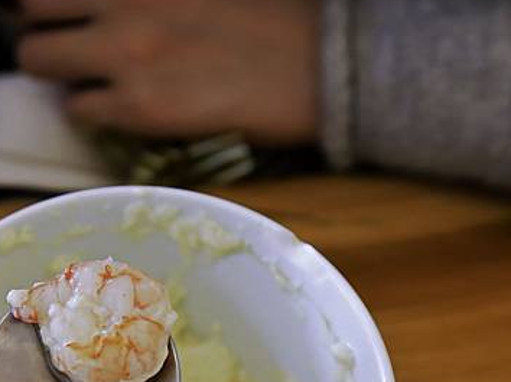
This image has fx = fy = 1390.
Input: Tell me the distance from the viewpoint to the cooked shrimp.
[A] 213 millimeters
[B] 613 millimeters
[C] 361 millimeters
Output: [A]
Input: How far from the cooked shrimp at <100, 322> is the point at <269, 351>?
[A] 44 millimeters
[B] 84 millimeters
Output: [A]
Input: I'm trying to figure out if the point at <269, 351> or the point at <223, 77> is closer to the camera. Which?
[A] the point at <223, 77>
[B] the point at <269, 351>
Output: [B]
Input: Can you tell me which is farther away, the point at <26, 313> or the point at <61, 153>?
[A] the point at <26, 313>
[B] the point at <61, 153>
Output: [B]
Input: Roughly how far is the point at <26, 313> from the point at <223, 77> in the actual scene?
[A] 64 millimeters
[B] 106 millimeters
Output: [B]
